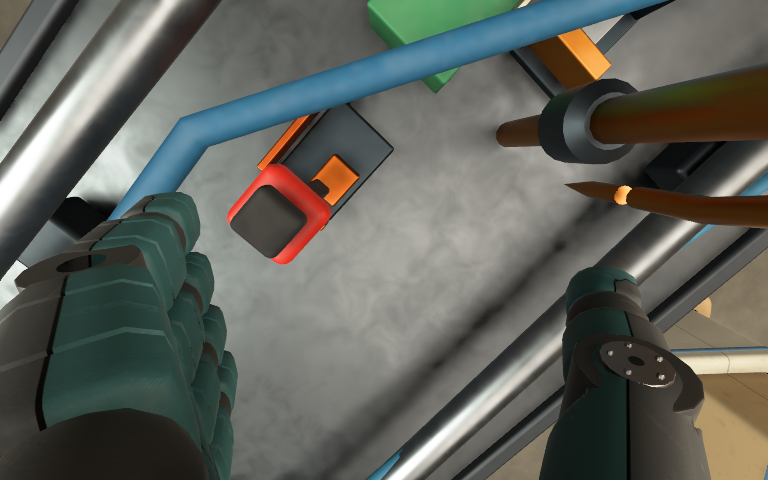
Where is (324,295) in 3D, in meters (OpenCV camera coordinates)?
(-0.099, 0.092, 0.598)

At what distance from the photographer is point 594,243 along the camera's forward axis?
58.1 cm

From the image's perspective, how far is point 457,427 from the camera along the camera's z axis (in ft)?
1.690

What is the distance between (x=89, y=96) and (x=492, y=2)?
1.436 feet

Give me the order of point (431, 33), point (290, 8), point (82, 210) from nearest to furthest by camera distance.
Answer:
point (431, 33)
point (290, 8)
point (82, 210)

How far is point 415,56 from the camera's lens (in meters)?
0.322

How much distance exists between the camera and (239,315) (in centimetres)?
60.6

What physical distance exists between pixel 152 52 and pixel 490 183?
0.450 meters

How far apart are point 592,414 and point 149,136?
630 millimetres

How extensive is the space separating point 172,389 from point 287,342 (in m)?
0.599

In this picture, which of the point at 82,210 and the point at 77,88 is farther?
the point at 82,210

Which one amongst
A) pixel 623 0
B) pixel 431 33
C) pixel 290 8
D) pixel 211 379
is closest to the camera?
pixel 211 379

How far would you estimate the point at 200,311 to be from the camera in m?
0.143

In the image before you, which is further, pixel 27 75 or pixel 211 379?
pixel 27 75

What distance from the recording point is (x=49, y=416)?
1.81 inches

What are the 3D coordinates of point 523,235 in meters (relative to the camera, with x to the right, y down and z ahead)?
(0.223, -0.007, 0.577)

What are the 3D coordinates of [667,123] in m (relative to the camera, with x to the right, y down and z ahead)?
(0.166, -0.068, 0.211)

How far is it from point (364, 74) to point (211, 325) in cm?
25.4

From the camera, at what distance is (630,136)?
24.8 centimetres

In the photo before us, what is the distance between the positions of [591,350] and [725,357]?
0.912 m

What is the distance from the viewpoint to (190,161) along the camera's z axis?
34.1cm

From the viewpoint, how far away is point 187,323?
0.397 feet
